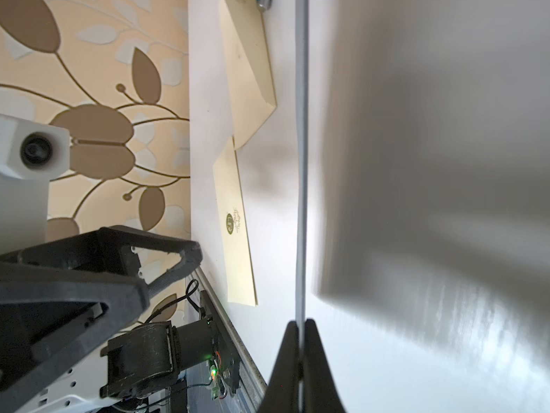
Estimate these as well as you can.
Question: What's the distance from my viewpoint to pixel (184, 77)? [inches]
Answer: Roughly 24.6in.

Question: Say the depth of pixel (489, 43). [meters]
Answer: Pixel (489, 43) sits about 0.085m away.

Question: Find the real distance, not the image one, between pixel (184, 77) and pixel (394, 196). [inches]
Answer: approx 25.8in

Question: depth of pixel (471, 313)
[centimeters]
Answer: Pixel (471, 313) sits about 9.8cm away.

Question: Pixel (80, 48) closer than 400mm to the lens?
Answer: No.

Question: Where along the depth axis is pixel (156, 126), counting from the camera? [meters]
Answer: About 0.623m from the camera.

